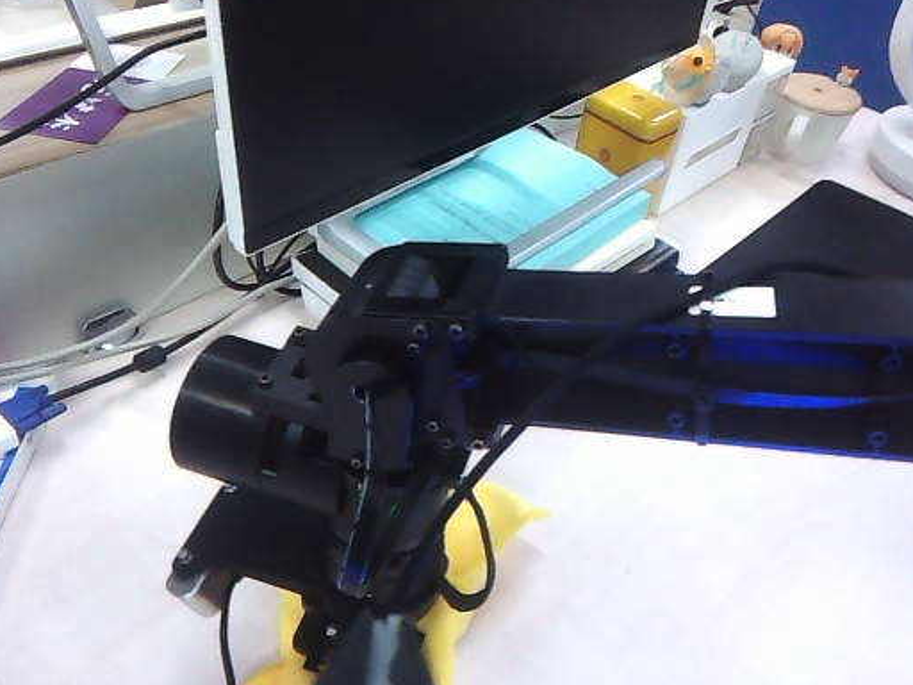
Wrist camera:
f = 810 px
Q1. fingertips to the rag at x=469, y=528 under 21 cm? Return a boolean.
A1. False

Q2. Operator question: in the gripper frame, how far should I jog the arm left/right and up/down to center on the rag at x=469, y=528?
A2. Right: 1.1 cm / down: 29.4 cm

